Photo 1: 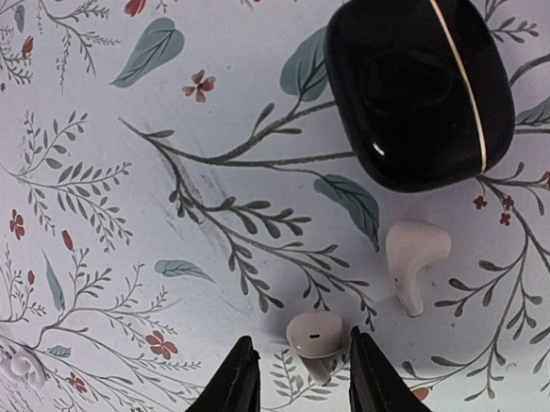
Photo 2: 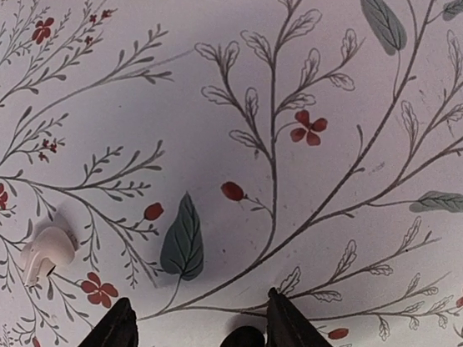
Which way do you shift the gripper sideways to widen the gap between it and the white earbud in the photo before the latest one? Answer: left
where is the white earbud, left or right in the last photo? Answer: left
